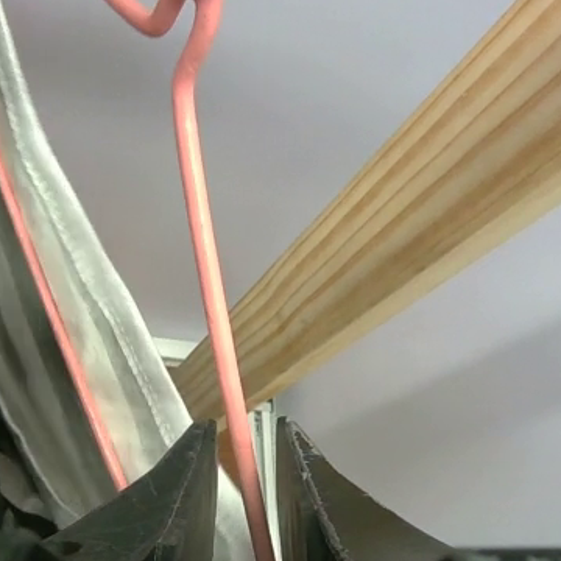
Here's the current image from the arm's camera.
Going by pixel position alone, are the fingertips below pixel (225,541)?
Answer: No.
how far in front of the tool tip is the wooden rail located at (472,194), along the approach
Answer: About 63 millimetres along the axis.
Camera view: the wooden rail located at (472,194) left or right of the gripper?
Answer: My answer: right.
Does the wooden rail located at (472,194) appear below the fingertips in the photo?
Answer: No.
